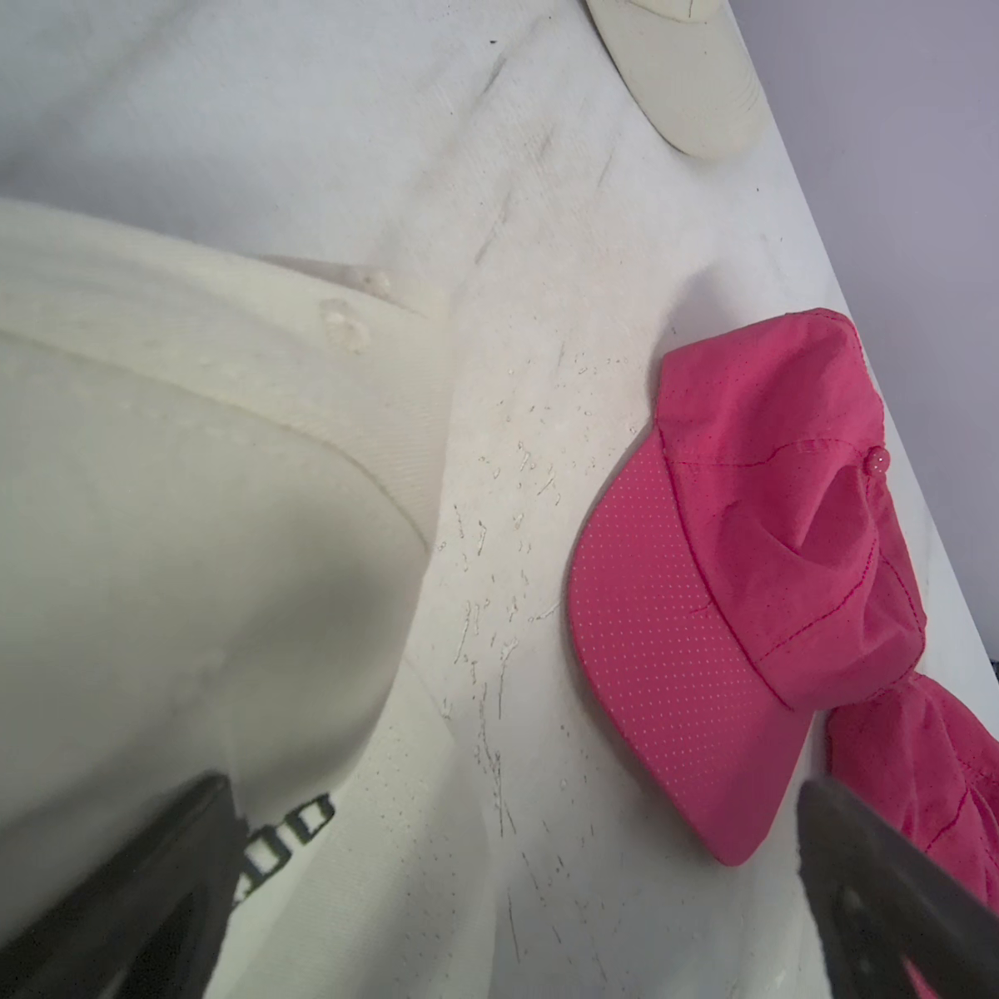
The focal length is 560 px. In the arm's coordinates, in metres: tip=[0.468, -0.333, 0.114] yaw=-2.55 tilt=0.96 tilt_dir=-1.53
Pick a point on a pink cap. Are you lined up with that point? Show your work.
Pink cap: at (747, 615)
Spot straight below the gripper: (349, 756)
Error right in the image ≈ 0.163 m
Error up in the image ≈ 0.044 m
Image right, in the arm's axes = (cos(yaw), sin(yaw)) = (cos(-2.55), sin(-2.55)) = (-0.830, -0.558)
Image up, in the arm's axes = (-sin(yaw), cos(yaw)) = (0.558, -0.830)
Move = error right * image right + error up * image up = 0.163 * (-0.830, -0.558) + 0.044 * (0.558, -0.830) = (-0.111, -0.127) m
Goal = tip + move = (0.468, -0.333) + (-0.111, -0.127) = (0.357, -0.460) m
Distance to move = sqrt((-0.111)^2 + (-0.127)^2) = 0.169 m
Lined up (within 0.02 m)? 0.169 >= 0.02, so no
